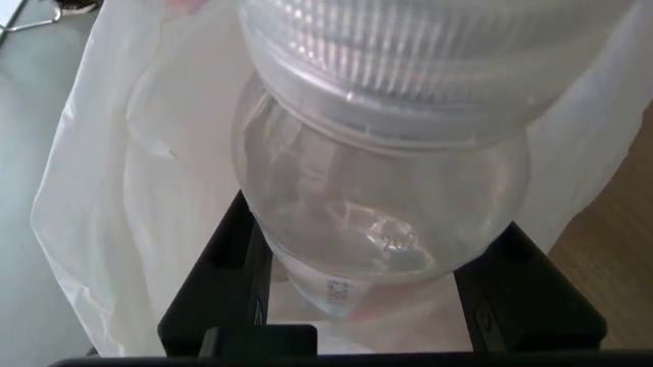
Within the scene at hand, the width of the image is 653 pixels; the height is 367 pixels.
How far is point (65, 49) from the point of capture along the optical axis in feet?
6.638

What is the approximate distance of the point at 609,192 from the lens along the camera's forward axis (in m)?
0.237

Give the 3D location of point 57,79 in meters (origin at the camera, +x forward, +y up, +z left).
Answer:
(1.806, 0.548, 1.468)

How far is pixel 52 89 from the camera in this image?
175.0 centimetres

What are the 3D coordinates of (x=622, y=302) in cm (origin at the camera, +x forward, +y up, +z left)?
(18.7, -6.9, -16.6)

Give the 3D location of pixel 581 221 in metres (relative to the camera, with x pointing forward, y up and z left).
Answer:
(0.223, -0.028, -0.170)

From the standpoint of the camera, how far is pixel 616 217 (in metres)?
0.222

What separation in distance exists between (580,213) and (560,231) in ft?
0.079

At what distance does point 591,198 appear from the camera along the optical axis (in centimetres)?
23.3

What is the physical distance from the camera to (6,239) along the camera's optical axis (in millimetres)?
1163

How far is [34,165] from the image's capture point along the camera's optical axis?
4.539ft

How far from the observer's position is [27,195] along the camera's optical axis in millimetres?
1280

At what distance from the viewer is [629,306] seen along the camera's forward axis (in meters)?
0.185
